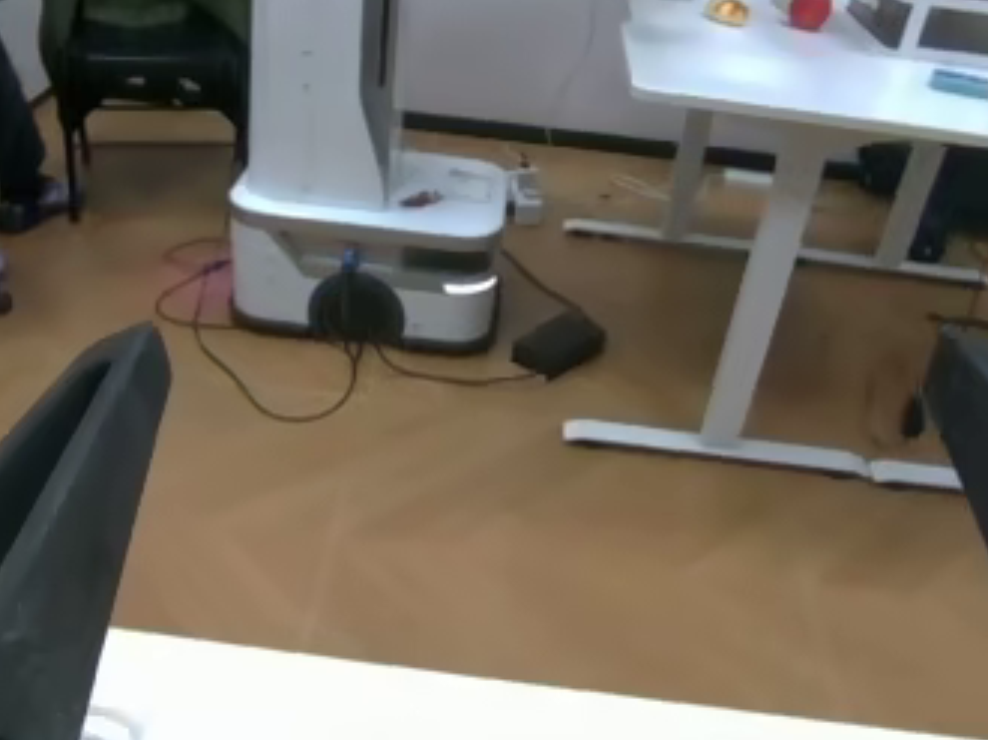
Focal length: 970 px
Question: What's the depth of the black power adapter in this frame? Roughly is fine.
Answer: Maybe 2079mm.

